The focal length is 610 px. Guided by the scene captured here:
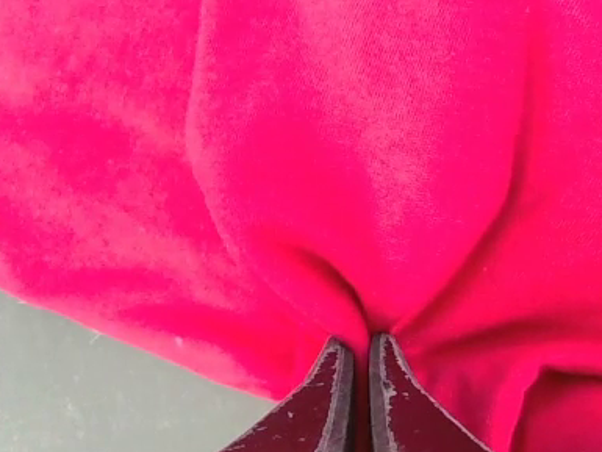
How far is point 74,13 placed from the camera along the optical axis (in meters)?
0.17

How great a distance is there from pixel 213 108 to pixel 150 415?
0.09 meters

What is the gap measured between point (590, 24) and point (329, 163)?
0.07 m

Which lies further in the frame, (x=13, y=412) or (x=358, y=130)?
(x=13, y=412)

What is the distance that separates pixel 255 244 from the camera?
0.475 ft

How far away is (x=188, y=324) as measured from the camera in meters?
0.17

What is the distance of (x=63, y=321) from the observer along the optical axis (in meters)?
0.18

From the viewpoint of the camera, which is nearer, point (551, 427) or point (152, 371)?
point (551, 427)

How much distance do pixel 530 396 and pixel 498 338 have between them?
0.02 metres

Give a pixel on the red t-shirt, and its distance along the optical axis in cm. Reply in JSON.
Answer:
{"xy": [505, 119], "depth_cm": 13.6}

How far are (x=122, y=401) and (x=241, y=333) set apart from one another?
1.81 inches

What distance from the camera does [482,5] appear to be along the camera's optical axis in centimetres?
13.6

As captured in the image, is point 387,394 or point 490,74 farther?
point 490,74

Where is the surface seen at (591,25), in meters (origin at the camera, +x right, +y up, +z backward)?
(0.064, 0.044, -0.130)

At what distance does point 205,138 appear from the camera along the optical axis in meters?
0.15

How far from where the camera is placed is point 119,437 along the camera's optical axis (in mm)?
183

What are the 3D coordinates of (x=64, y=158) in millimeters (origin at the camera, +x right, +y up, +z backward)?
(-62, 17, -172)

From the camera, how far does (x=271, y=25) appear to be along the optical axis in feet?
0.48
